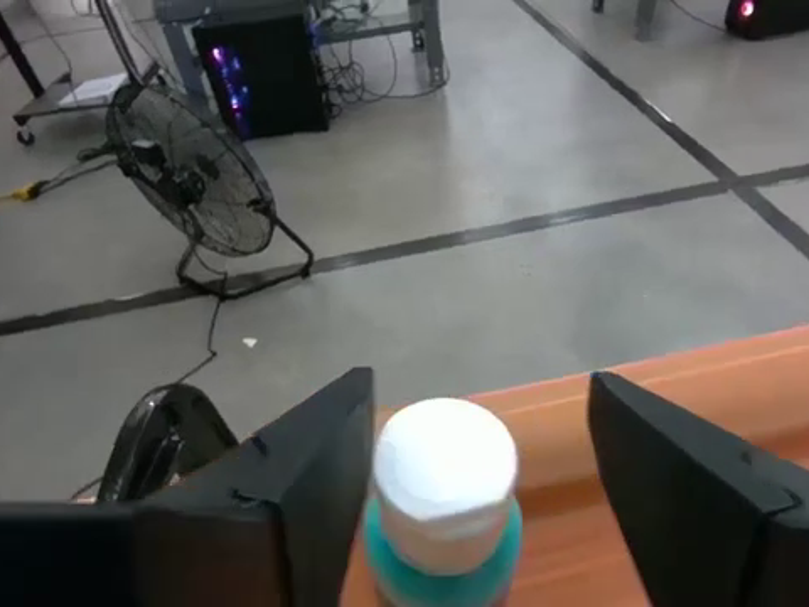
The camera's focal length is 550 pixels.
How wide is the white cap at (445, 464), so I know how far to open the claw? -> Around 2.2 centimeters.
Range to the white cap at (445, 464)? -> Around 8.9 centimeters.
